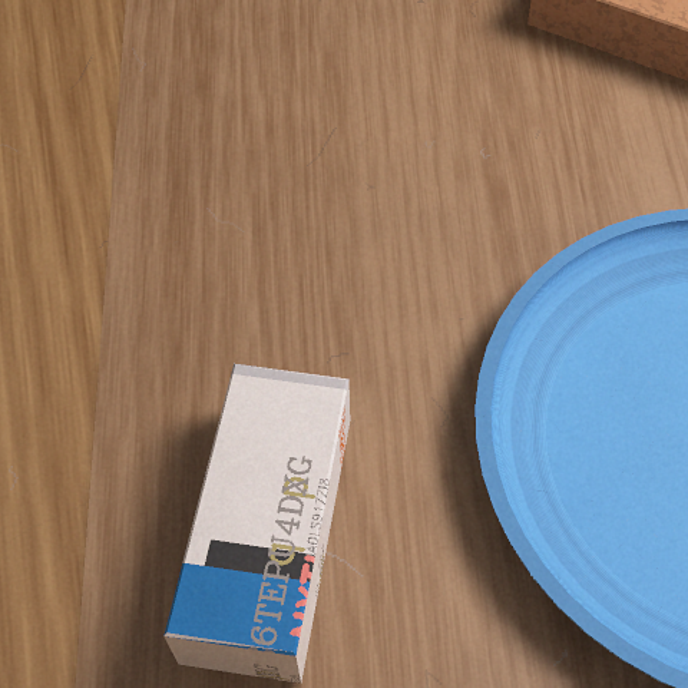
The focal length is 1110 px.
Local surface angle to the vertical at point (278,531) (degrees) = 90
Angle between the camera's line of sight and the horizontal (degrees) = 58
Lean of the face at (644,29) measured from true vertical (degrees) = 0
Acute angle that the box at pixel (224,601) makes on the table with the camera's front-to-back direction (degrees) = 11
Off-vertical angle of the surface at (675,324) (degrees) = 90
